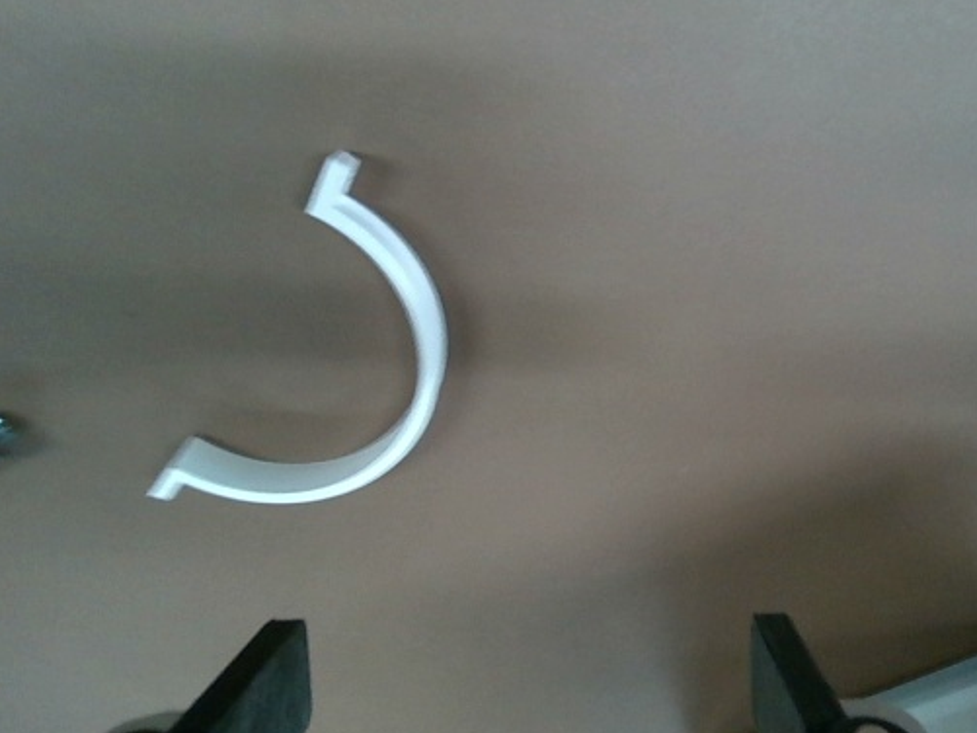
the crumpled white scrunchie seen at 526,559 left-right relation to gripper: not in the image
forward distance from the gripper tips along the tool axis to the white curved clip seen at 428,340: 189 millimeters
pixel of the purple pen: not in the image
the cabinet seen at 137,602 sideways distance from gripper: can't see any cabinet
